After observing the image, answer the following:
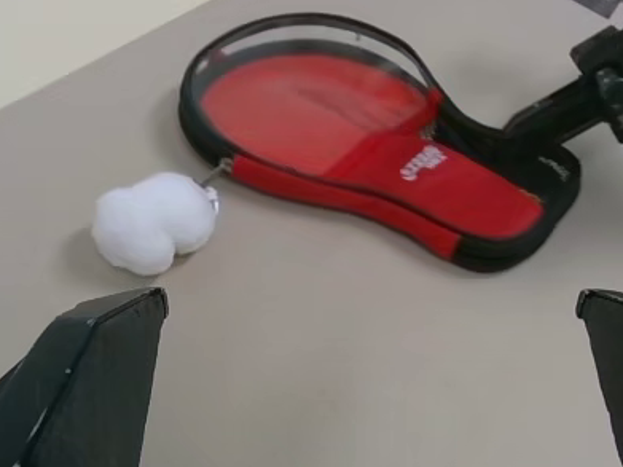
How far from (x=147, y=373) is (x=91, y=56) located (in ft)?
1.503

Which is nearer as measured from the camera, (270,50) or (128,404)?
(128,404)

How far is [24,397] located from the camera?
2.50 inches

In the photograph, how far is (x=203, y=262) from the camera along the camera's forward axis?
0.324 metres

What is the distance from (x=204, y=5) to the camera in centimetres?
56.9

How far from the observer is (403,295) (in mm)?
314

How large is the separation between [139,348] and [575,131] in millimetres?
330

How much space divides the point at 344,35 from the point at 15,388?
17.30 inches

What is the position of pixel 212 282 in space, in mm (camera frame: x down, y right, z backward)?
(25, -49, -315)

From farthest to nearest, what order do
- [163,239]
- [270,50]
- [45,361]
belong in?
[270,50], [163,239], [45,361]

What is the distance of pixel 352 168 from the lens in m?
0.362

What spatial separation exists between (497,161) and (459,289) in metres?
0.096

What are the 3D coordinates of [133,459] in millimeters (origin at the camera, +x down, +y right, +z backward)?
(31, -24, -84)

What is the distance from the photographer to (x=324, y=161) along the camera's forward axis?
1.207 ft

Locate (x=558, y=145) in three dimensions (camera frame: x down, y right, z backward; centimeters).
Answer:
(-5.2, 14.7, -37.1)

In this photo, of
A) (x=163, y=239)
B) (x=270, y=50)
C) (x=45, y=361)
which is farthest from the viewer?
(x=270, y=50)

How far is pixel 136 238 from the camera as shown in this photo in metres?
0.293

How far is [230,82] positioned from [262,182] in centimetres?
10.7

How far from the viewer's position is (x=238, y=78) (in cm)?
43.4

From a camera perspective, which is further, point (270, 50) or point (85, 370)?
point (270, 50)

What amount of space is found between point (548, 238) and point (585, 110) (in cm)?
7.4

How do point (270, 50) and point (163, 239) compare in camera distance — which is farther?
point (270, 50)

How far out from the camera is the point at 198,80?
1.390 ft
